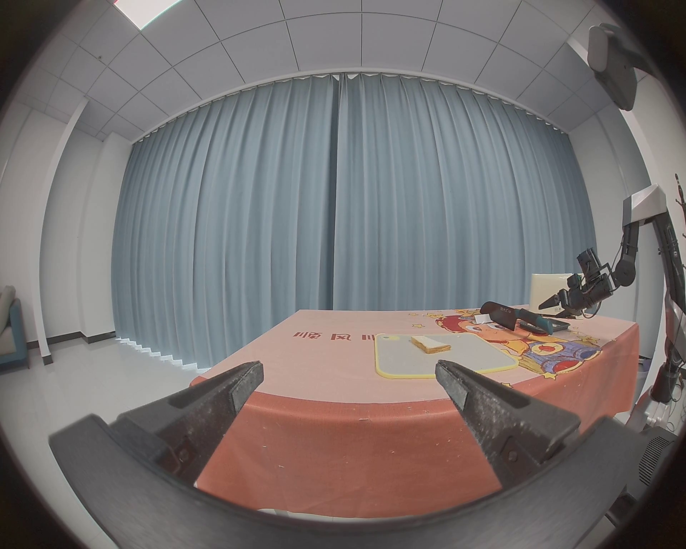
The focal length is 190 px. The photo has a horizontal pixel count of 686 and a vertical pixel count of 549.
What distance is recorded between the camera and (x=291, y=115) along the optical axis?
4.257ft

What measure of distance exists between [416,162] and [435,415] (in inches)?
60.18

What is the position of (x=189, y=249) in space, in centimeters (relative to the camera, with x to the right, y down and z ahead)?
(-134.9, -22.0, 134.4)

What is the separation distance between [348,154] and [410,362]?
142.5cm

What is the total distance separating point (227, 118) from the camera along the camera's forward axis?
4.328ft

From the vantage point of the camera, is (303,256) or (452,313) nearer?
(452,313)

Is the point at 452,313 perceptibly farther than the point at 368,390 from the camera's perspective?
Yes

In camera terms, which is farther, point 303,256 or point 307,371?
point 303,256

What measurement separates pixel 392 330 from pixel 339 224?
90.2 cm

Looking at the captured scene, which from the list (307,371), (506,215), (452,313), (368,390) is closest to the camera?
(368,390)

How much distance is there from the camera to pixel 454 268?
4.009ft

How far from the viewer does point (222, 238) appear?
1.33 meters

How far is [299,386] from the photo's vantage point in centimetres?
23.1

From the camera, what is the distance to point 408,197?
4.099 feet

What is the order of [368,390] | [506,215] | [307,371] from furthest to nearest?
1. [506,215]
2. [307,371]
3. [368,390]

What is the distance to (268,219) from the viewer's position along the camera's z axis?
4.232 feet

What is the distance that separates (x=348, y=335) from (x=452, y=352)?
0.796 feet

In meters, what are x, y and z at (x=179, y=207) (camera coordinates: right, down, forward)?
(-1.525, -0.630, 1.334)

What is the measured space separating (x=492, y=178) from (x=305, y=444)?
76.37 inches

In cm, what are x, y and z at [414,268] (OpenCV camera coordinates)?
(48.7, -4.5, 124.2)

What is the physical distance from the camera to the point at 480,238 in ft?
4.02

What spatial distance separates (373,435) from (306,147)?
164.4 cm

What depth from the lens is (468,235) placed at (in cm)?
121.4
